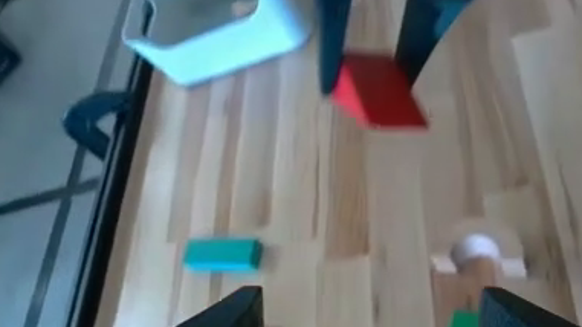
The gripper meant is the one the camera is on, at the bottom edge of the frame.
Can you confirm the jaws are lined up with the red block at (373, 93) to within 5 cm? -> yep
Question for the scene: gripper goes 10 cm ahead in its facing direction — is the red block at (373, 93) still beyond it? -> yep
